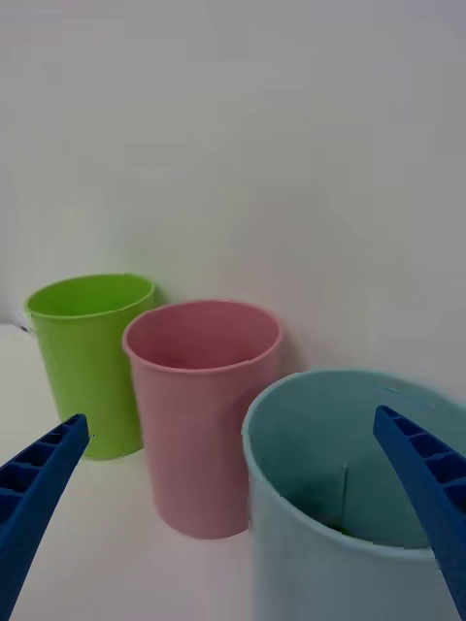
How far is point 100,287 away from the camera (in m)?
0.578

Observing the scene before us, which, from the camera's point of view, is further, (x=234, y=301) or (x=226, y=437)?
(x=234, y=301)

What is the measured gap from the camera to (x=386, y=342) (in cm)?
37.0

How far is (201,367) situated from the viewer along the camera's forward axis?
48.7 cm

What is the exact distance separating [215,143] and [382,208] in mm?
193

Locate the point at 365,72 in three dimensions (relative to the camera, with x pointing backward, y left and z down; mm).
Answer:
(-304, -110, -195)

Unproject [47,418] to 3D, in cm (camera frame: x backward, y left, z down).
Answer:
(-61.3, 29.4, 17.0)

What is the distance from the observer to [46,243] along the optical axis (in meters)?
0.703

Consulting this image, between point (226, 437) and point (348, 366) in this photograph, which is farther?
point (348, 366)

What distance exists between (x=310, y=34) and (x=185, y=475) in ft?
1.385

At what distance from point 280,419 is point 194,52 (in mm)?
372

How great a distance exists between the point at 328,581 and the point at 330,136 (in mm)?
332

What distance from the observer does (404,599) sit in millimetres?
190

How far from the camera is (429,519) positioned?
98 millimetres

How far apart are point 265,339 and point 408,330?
14.6cm

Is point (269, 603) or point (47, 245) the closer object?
point (269, 603)

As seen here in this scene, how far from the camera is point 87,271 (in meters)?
0.648

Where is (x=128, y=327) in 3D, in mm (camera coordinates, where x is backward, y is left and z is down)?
(-407, 107, 15)

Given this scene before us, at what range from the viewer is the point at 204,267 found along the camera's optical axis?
483 mm

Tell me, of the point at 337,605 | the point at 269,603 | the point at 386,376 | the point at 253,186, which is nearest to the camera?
the point at 337,605

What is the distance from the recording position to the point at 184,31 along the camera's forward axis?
0.387m

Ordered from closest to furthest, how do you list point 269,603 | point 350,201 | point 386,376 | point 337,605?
point 337,605 < point 269,603 < point 386,376 < point 350,201

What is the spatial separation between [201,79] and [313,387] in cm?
33.1
